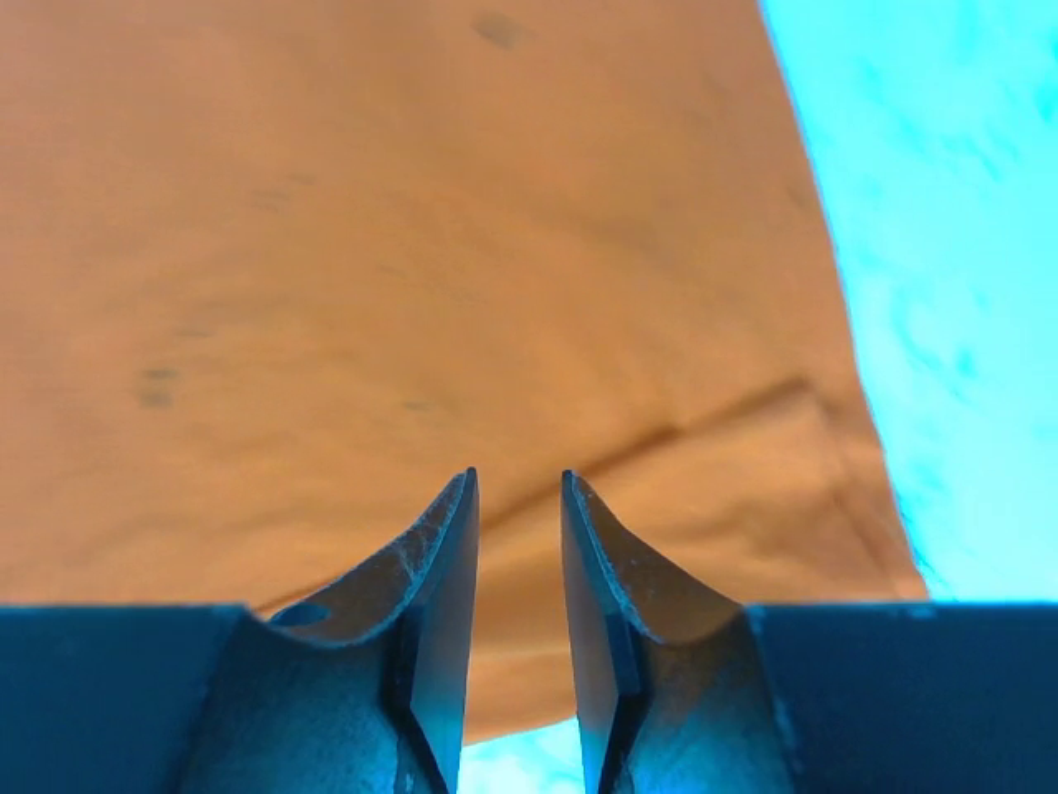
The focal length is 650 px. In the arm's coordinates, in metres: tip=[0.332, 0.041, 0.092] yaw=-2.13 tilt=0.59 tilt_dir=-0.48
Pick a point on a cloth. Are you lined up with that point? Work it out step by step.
Cloth: pixel (336, 255)
Spot straight below the gripper: (530, 397)
Gap right in the image ≈ -0.064 m
Gap up in the image ≈ 0.049 m
Image right, in the arm's axes = (cos(yaw), sin(yaw)) = (cos(-2.13), sin(-2.13)) = (-0.531, -0.848)
Image up, in the arm's axes = (-sin(yaw), cos(yaw)) = (0.848, -0.531)
Move = gap right * image right + gap up * image up = -0.064 * (-0.531, -0.848) + 0.049 * (0.848, -0.531) = (0.076, 0.028) m
Target = tip + move = (0.332, 0.041) + (0.076, 0.028) = (0.408, 0.069) m
Length of the move = sqrt(0.076^2 + 0.028^2) = 0.081 m
Lined up (within 0.02 m)? 0.081 >= 0.02, so no
